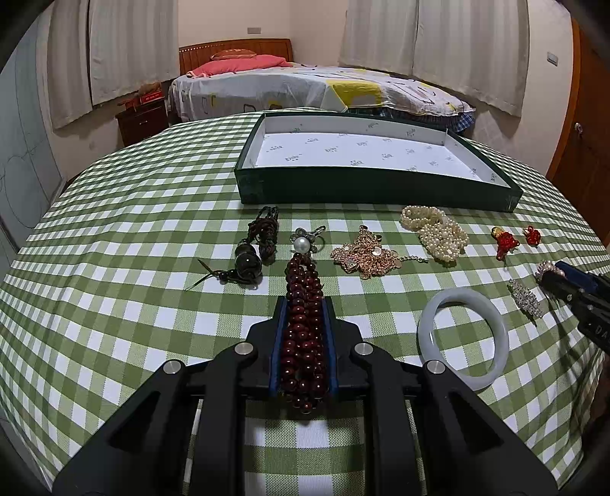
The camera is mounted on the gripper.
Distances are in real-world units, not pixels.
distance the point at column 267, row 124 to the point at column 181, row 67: 227.4 cm
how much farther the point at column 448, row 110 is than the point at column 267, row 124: 64.0 cm
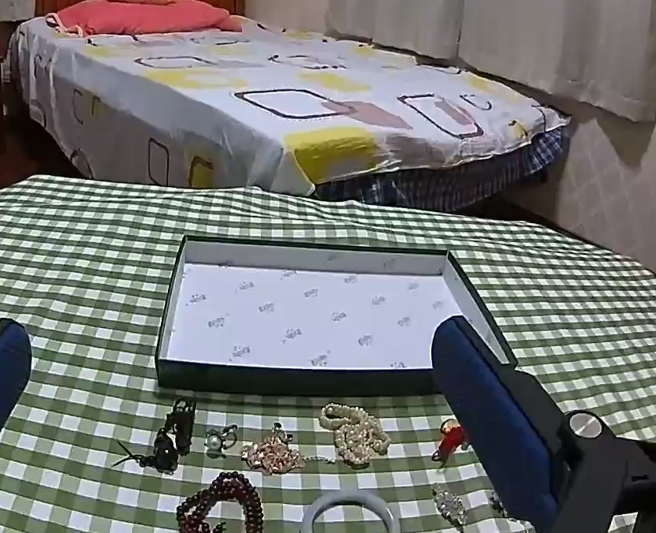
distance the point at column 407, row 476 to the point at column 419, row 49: 202.2 cm
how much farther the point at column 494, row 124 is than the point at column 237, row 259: 85.7 cm
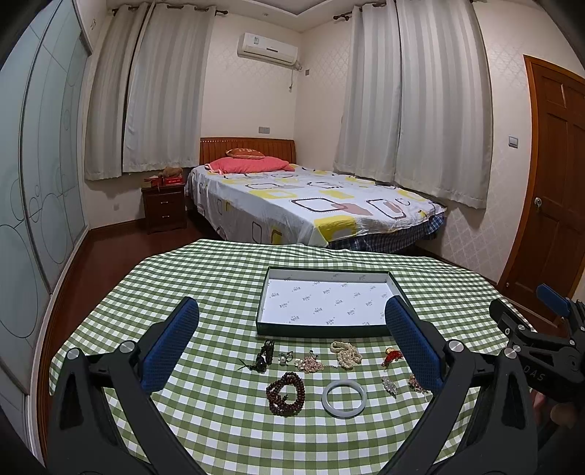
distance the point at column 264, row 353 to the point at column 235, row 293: 19.2 cm
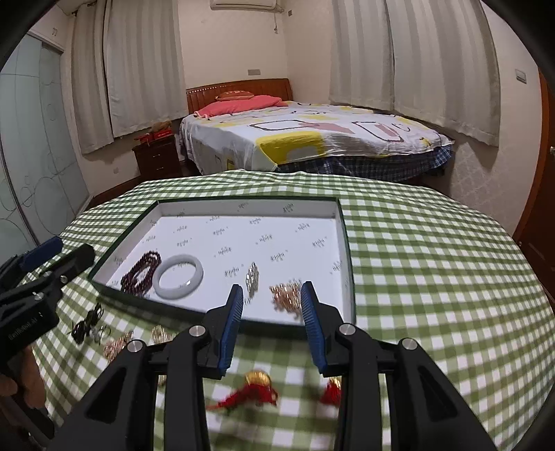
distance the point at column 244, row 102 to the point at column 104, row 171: 182.7 cm
